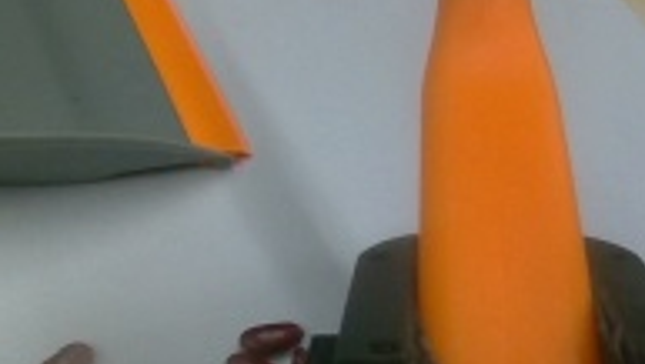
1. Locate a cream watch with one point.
can't see any cream watch
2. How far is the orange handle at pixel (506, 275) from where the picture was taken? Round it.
8 cm
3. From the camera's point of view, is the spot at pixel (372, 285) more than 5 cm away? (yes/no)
yes
